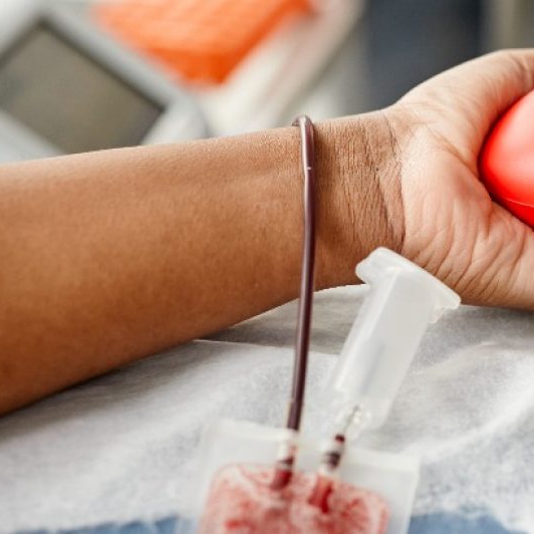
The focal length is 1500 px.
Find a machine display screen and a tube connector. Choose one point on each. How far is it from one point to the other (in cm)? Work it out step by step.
Machine display screen: pixel (66, 95), depth ≈ 80.1 cm
Tube connector: pixel (385, 336), depth ≈ 43.7 cm
Offset in the image plane ≈ 21.8 cm
Depth offset = 80.1 - 43.7 = 36.4 cm
Straight-line distance = sqrt(offset in the image plane^2 + depth offset^2) = sqrt(21.8^2 + 36.4^2) = 42.4 cm
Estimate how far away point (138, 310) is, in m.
0.466
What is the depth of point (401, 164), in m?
0.531
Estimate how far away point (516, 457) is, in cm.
43.3
